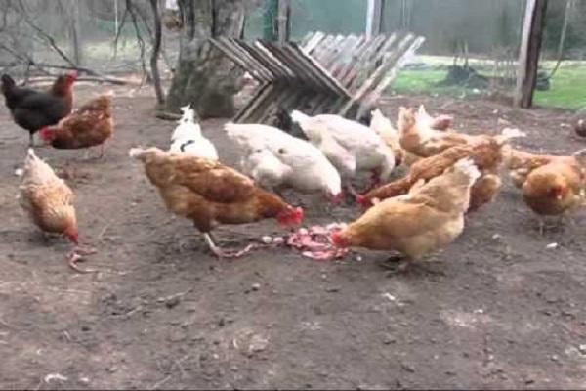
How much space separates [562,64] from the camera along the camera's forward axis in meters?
8.66

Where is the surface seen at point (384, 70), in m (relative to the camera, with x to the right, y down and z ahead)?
(0.82, -1.12, 6.50)

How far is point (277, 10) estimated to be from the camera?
32.1 ft

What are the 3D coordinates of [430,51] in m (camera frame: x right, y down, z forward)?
(1.71, -1.79, 9.00)

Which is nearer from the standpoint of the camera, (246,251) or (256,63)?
(246,251)

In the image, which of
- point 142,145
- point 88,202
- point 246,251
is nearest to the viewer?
point 246,251

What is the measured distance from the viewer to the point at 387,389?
2.63m

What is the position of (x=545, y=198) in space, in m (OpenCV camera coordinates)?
(1.47, 0.02, 4.22)

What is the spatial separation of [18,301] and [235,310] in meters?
1.04

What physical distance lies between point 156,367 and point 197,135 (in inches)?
98.6

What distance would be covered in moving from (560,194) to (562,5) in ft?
17.5

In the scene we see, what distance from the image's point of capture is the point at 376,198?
13.6 feet

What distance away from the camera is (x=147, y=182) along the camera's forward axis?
552cm

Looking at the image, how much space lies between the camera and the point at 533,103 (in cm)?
887

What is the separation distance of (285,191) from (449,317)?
80.3 inches

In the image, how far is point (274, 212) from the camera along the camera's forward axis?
394 cm

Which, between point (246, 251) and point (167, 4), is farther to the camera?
point (167, 4)

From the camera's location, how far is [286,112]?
694 cm

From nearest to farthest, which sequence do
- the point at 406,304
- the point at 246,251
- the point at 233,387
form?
the point at 233,387
the point at 406,304
the point at 246,251

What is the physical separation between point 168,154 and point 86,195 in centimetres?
147

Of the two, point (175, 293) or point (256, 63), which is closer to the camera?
point (175, 293)

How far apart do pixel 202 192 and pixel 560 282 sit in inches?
75.0

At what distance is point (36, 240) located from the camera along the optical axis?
4.21m
